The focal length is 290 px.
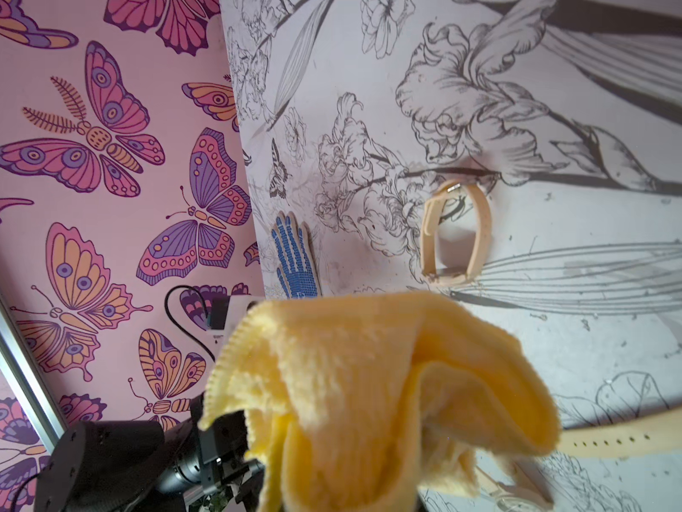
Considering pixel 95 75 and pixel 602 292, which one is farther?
pixel 95 75

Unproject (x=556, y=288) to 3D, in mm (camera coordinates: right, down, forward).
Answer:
(124, 17, 161)

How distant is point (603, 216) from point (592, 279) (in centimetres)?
3.1

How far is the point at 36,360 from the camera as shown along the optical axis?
0.499 metres

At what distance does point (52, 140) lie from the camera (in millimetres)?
437

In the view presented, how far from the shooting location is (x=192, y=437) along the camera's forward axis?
0.252 metres

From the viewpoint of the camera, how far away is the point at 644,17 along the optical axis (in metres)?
0.109

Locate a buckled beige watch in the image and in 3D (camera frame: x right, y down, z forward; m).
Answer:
(452, 235), at (0.083, -0.014, 0.208)

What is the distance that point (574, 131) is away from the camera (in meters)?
0.136

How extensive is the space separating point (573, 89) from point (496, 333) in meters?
0.131

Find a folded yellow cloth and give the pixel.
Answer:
[369, 389]

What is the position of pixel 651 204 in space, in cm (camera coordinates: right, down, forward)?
(13.7, -2.1, 12.1)

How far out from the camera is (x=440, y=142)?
197 mm

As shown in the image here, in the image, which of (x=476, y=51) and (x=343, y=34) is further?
(x=343, y=34)

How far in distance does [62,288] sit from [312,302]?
0.619m

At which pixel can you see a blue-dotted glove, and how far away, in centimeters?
(297, 261), 43.1 centimeters

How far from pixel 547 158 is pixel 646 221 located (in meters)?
0.050

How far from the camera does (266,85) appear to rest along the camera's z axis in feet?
1.247

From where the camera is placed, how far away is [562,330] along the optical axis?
0.538 ft

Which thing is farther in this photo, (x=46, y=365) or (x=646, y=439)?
(x=46, y=365)
